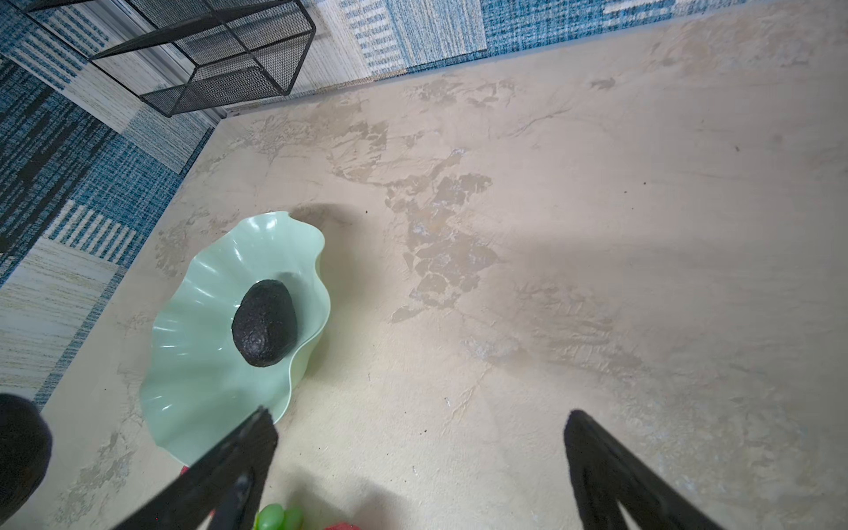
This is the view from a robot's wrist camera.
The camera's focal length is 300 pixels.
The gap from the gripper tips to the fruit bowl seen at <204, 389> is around thirty-two centimetres.
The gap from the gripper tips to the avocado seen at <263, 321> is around twenty-four centimetres.
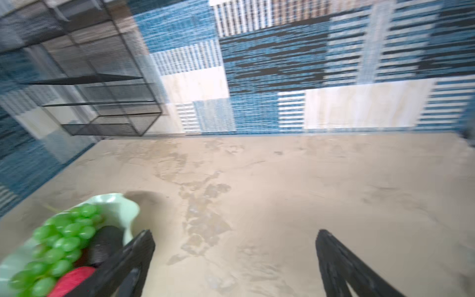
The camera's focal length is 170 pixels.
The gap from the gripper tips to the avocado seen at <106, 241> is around thirty-one centimetres.
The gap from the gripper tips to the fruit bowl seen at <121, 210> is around thirty-three centimetres.
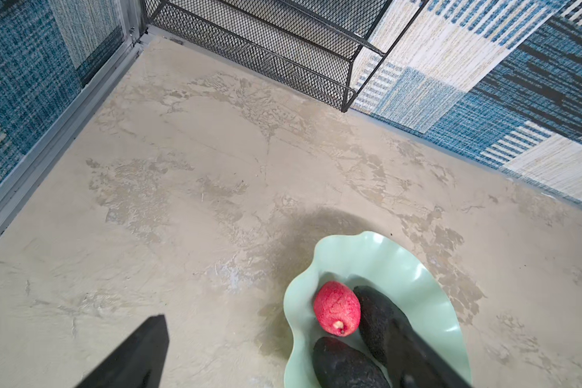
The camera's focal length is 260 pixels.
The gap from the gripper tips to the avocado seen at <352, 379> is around twenty-three centimetres.
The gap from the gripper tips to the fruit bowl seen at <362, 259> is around twenty-eight centimetres.
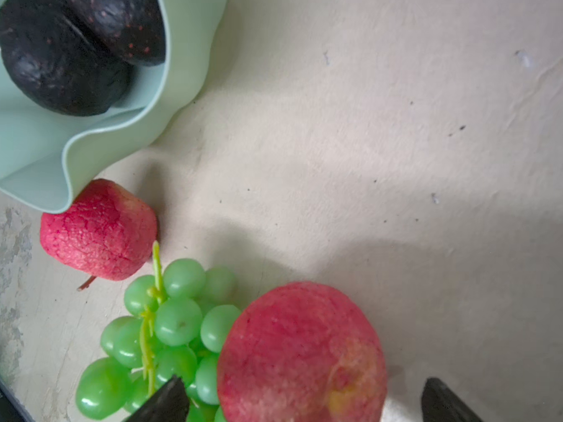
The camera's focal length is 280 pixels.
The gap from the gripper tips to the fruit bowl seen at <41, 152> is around twenty-one centimetres.
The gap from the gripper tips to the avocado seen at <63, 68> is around twenty centimetres.
